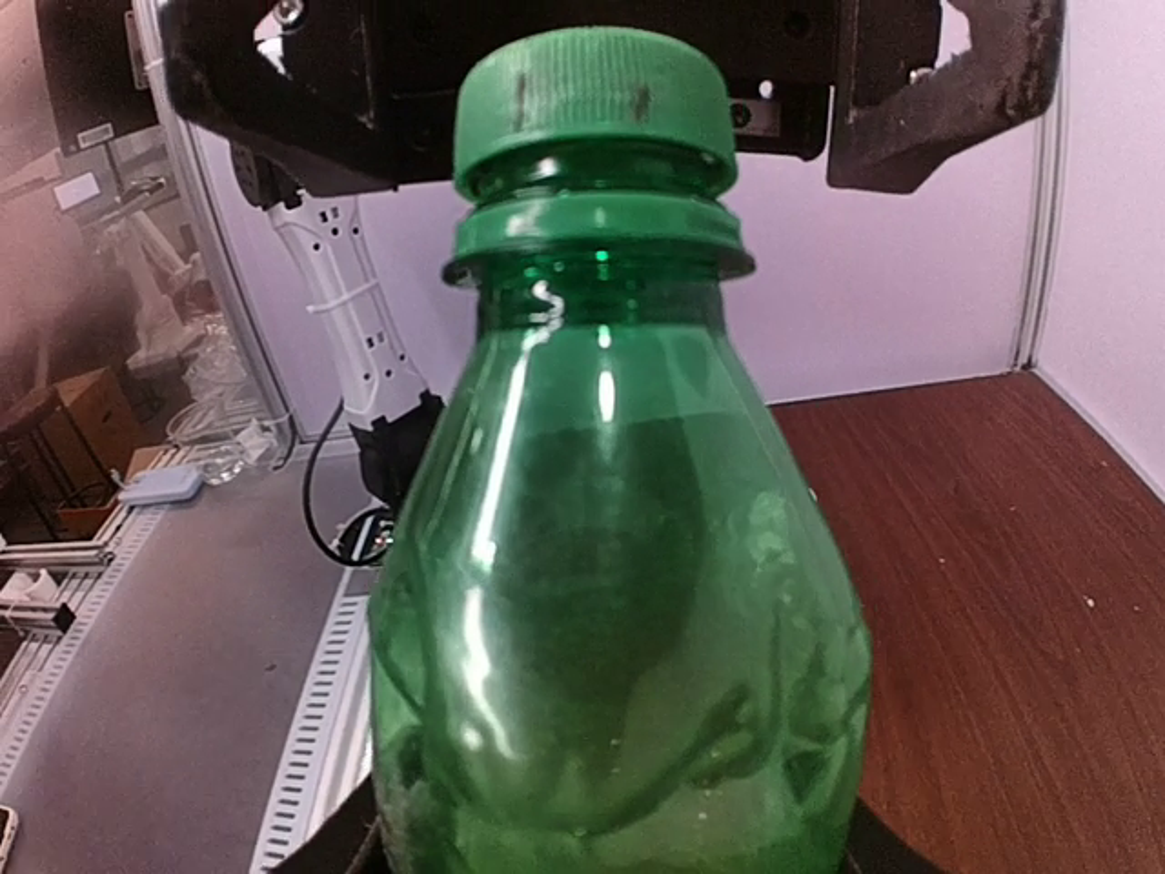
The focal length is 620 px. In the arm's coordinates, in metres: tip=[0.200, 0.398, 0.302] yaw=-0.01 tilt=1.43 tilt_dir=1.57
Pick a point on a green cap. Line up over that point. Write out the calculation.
Green cap: pixel (579, 82)
Going straight down, the gripper lands at: (601, 764)
Offset right in the picture ≈ 0.010 m (measured in the arm's xy plane; from this camera angle, the point appears left of the landing spot)
Offset up in the picture ≈ 0.015 m
Picture right, in the arm's axes = (cos(yaw), sin(yaw)) = (cos(-0.01), sin(-0.01)) = (1.000, -0.010)
Picture up, in the arm's axes = (-sin(yaw), cos(yaw)) = (0.010, 1.000)
Move = offset right * picture right + offset up * picture up = 0.010 * (1.000, -0.010) + 0.015 * (0.010, 1.000) = (0.010, 0.015) m
Target = tip + move = (0.200, 0.398) + (0.010, 0.015) = (0.210, 0.413) m
Distance to move = sqrt(0.010^2 + 0.015^2) = 0.018 m
Already lined up (within 0.02 m)? 0.018 < 0.02, so yes
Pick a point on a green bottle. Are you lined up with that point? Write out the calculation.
Green bottle: pixel (621, 641)
Going straight down, the gripper lands at: (601, 764)
Offset right in the picture ≈ 0.008 m
Offset up in the picture ≈ -0.016 m (measured in the arm's xy plane; from this camera angle, the point appears above the landing spot)
Picture right, in the arm's axes = (cos(yaw), sin(yaw)) = (cos(-0.01), sin(-0.01)) = (1.000, -0.010)
Picture up, in the arm's axes = (-sin(yaw), cos(yaw)) = (0.010, 1.000)
Move = offset right * picture right + offset up * picture up = 0.008 * (1.000, -0.010) + (-0.016) * (0.010, 1.000) = (0.008, -0.016) m
Target = tip + move = (0.200, 0.398) + (0.008, -0.016) = (0.208, 0.382) m
Distance to move = sqrt(0.008^2 + (-0.016)^2) = 0.018 m
Lined up (within 0.02 m)? 0.018 < 0.02, so yes
